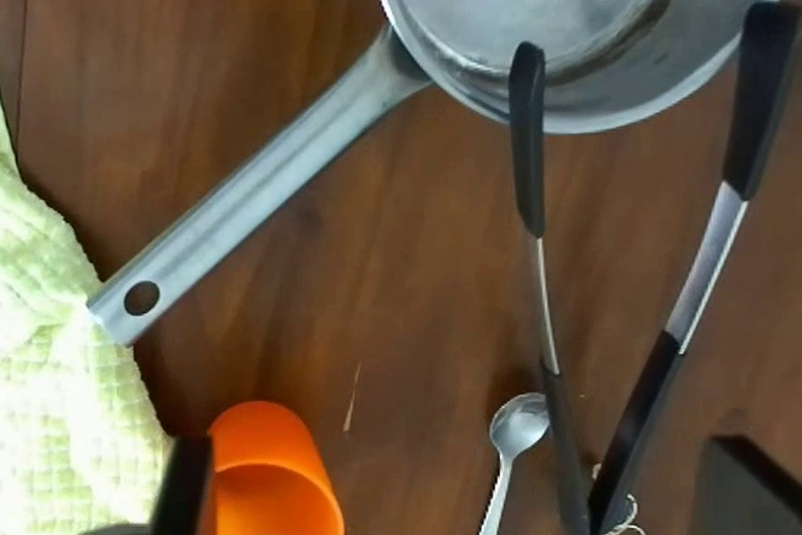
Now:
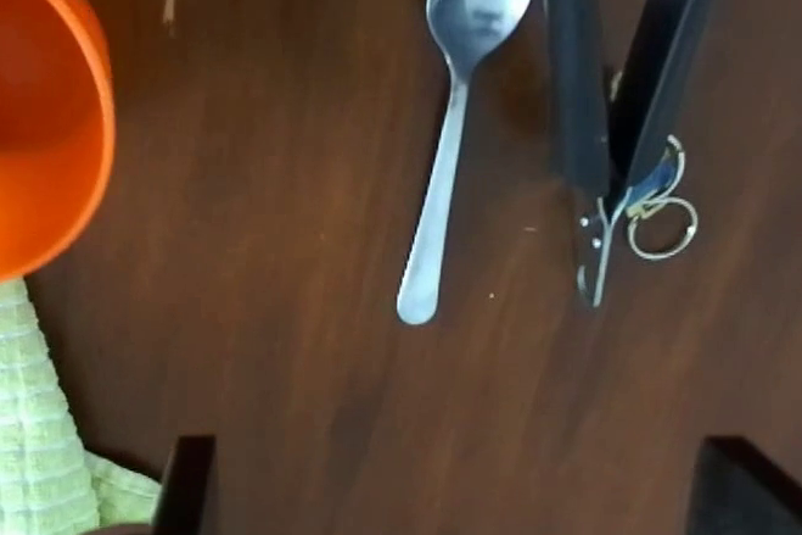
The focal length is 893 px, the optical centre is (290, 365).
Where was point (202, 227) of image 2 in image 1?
[352, 531]
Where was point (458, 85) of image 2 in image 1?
[505, 466]
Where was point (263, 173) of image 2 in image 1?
[390, 505]
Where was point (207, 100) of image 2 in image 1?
[362, 468]
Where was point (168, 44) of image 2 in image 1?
[344, 442]
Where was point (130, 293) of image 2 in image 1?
out of view
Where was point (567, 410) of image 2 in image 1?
out of view
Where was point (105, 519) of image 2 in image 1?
out of view
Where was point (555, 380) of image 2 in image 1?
out of view
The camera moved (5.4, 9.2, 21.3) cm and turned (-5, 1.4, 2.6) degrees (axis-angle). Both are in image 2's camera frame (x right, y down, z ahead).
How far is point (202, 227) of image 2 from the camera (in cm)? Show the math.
In image 1: (352, 531)
Lens distortion: small
Without the rotation = (352, 531) rotated by (5, -1.4, -2.6) degrees = (335, 449)
Disparity in y = 449 - 227 = 222 px
Pixels from centre = 449 - 365 = 84 px
Depth = (focal length * move down - pixels from centre * move ahead) / disparity = (893 * 9.2 - 84 * 21.3) / 222 = (8215.6 - 1789.2) / 222 = 6426.4 / 222 = 28.9 cm
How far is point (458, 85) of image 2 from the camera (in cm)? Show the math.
In image 1: (505, 466)
Lens distortion: small
Without the rotation = (505, 466) rotated by (5, -1.4, -2.6) degrees = (483, 378)
Disparity in y = 378 - 85 = 293 px
Pixels from centre = 378 - 365 = 13 px
Depth = (focal length * move down - pixels from centre * move ahead) / disparity = (893 * 9.2 - 13 * 21.3) / 293 = (8215.6 - 276.9) / 293 = 7938.7 / 293 = 27.1 cm
